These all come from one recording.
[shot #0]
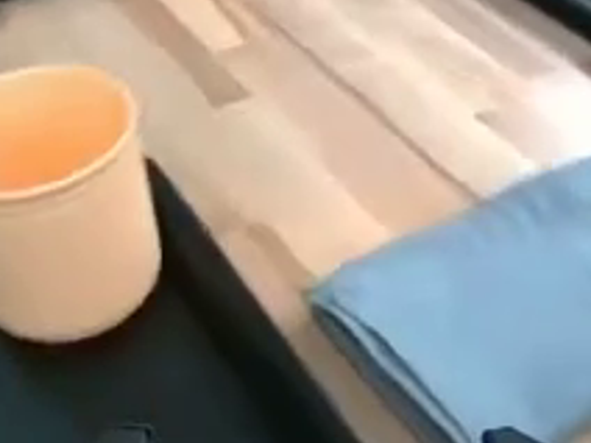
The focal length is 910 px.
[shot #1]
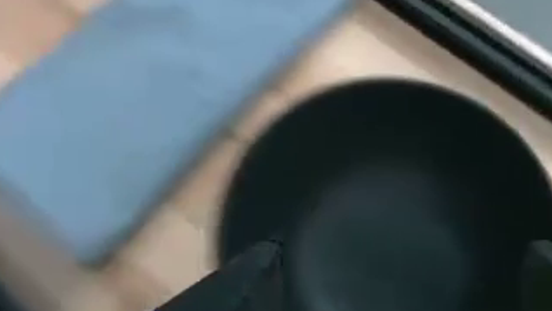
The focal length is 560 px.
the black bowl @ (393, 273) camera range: 28.2 centimetres
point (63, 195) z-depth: 32.2 centimetres
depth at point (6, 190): 32.9 centimetres
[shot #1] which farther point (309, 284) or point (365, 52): Point (365, 52)
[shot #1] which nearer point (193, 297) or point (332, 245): Point (193, 297)
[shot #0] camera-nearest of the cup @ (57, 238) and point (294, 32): The cup @ (57, 238)
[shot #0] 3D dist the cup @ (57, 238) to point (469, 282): 17.1 centimetres
